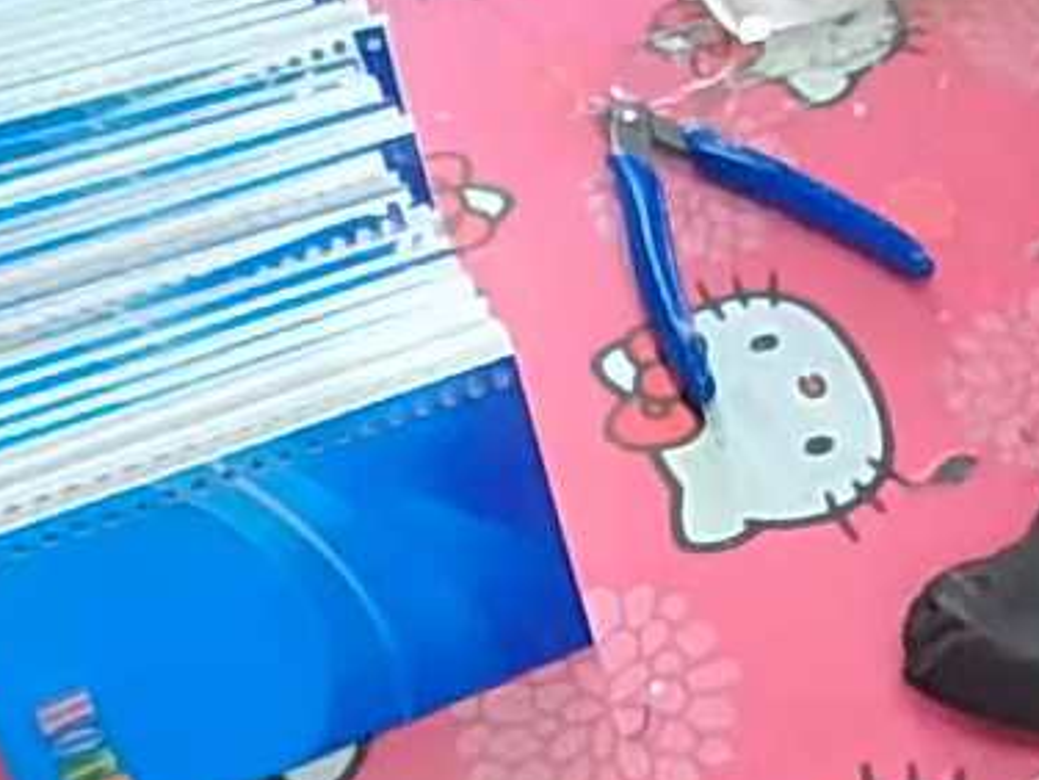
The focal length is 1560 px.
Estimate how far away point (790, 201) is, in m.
0.479
